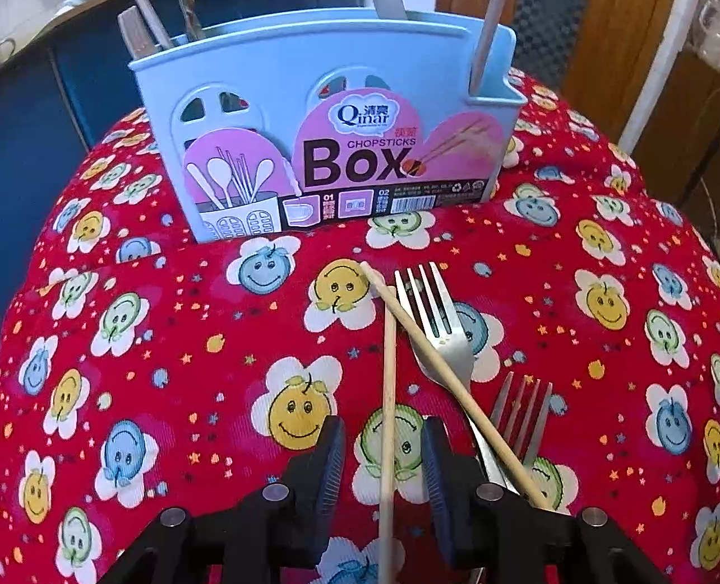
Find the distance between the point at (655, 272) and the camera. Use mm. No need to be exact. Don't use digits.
One hundred sixty-four millimetres

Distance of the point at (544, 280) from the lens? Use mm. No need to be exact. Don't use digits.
One hundred sixty millimetres

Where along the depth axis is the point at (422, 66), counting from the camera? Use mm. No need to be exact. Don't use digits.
One hundred twenty-five millimetres

